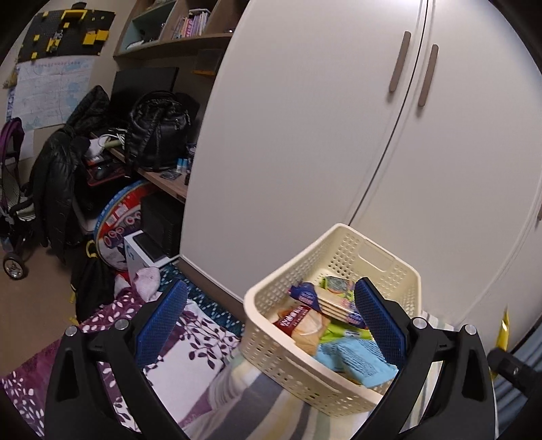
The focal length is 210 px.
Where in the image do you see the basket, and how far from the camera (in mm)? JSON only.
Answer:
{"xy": [281, 342], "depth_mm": 139}

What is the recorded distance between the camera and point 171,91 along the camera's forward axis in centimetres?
71.7

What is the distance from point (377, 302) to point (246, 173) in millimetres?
438

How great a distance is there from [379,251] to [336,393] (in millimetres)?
267

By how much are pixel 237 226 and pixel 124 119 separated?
108.7 centimetres

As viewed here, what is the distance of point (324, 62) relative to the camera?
12.52 inches

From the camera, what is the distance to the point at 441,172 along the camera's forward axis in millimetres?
286

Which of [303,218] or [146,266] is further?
[146,266]

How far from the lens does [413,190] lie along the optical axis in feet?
1.068

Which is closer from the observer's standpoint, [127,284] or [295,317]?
[295,317]

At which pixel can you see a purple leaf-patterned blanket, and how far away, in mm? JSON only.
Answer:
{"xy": [190, 352], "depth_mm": 494}

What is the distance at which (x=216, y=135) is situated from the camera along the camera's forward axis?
19.10 inches

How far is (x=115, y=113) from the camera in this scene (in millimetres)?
976

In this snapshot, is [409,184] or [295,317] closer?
[295,317]

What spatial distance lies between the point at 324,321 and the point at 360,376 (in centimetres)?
10.0

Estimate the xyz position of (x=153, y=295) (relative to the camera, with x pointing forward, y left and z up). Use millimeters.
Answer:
(582, 379, -242)

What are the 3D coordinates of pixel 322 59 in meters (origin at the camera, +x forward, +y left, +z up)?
(0.317, -0.110, 0.330)

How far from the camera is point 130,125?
59.9 cm

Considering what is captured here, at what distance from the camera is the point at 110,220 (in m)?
0.672
